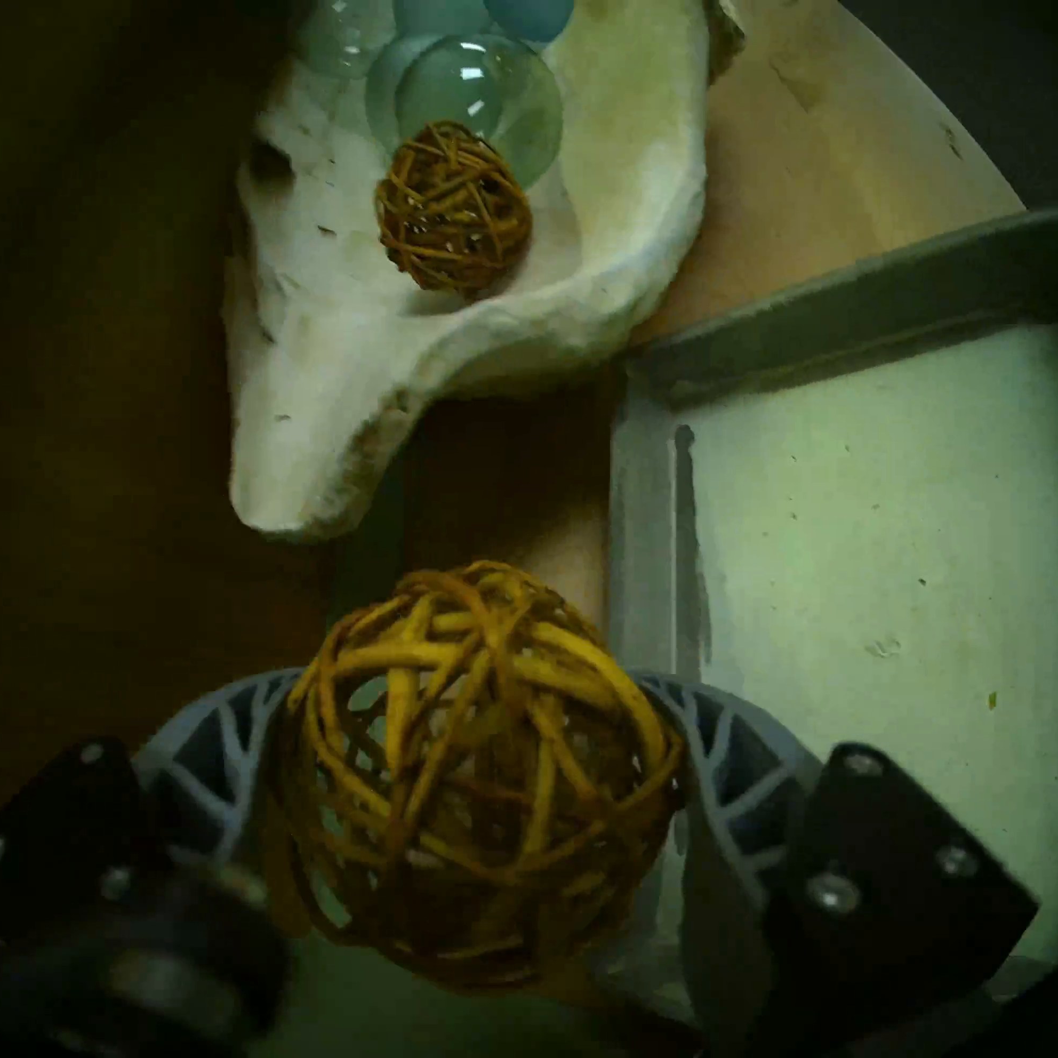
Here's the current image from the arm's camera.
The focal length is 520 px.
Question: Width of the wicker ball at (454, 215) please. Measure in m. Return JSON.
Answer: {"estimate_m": 0.072}

